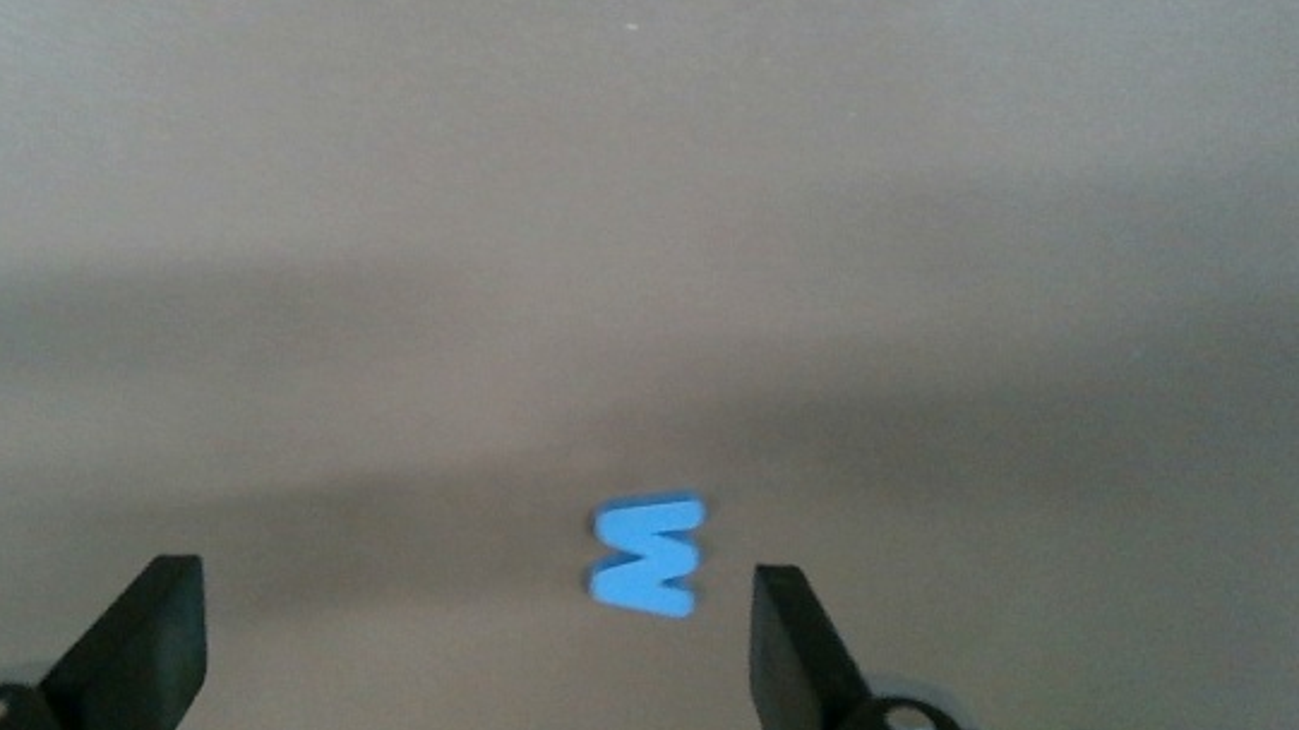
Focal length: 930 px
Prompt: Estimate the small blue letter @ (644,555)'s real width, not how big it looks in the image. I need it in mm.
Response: Roughly 28 mm.

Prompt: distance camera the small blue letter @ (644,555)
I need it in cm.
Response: Roughly 28.1 cm.

